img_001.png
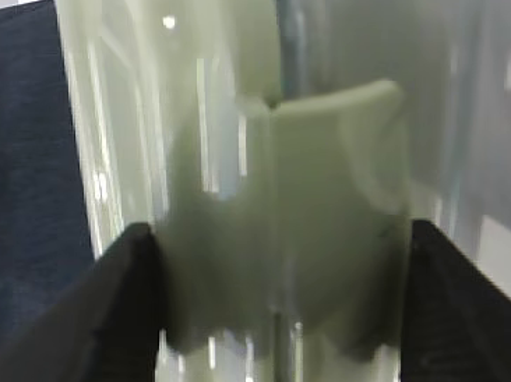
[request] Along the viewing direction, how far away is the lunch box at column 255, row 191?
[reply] It's about 80 mm away.
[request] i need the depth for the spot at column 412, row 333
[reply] Its depth is about 107 mm.
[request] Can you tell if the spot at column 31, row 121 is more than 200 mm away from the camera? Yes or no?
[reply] yes
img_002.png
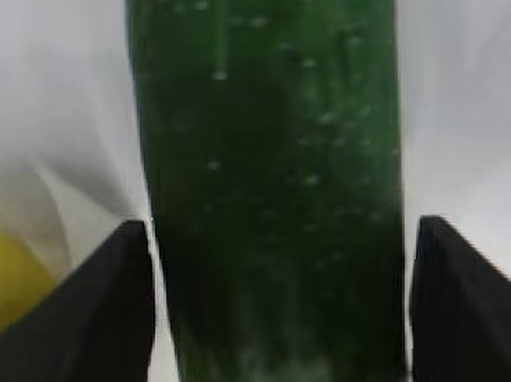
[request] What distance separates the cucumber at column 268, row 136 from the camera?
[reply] It's about 88 mm away.
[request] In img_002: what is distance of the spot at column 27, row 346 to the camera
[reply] About 84 mm from the camera.
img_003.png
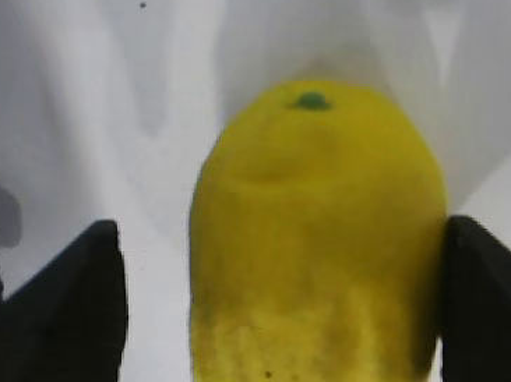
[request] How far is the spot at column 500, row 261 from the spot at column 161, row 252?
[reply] Roughly 91 mm.
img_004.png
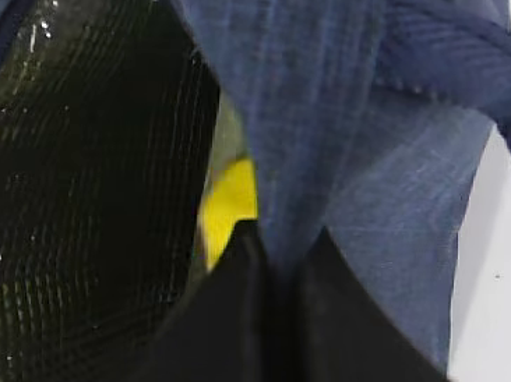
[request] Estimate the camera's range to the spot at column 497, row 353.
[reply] I'd say 299 mm.
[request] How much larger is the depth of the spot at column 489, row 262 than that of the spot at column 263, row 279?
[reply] About 198 mm.
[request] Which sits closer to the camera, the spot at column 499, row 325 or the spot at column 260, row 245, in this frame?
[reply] It's the spot at column 260, row 245.
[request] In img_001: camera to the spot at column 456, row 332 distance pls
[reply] Estimated at 88 mm.
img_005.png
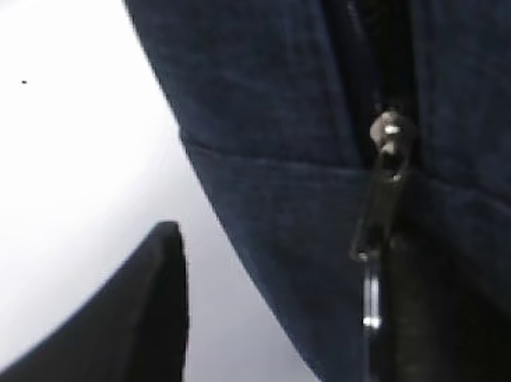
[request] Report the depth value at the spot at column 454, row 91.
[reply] Maybe 100 mm.
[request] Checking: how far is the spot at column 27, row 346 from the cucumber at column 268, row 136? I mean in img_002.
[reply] Around 38 mm.
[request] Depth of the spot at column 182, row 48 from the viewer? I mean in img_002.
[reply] It's roughly 88 mm from the lens.
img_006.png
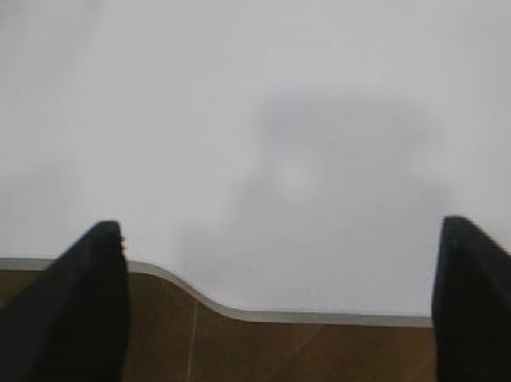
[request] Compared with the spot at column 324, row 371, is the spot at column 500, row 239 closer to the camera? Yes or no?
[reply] yes
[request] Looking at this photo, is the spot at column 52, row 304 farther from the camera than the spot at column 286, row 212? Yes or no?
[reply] no
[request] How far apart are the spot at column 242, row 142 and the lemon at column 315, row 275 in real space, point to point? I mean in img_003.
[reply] About 26 mm.
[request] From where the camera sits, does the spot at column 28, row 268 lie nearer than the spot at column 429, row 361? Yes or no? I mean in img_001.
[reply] no
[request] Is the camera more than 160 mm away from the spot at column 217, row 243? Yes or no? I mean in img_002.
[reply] no
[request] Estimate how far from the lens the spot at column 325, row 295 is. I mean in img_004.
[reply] I'd estimate 94 mm.
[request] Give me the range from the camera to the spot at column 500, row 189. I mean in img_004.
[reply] Approximately 294 mm.
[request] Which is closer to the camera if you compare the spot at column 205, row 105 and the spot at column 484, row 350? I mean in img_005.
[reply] The spot at column 484, row 350 is in front.
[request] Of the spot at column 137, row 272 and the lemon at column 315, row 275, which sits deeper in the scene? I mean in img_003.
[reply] the spot at column 137, row 272
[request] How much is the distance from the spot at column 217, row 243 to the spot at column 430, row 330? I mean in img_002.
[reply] I'd say 39 mm.
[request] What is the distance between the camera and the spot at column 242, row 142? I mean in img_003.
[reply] Approximately 118 mm.
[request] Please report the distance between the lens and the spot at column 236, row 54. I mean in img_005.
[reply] Somewhere near 119 mm.
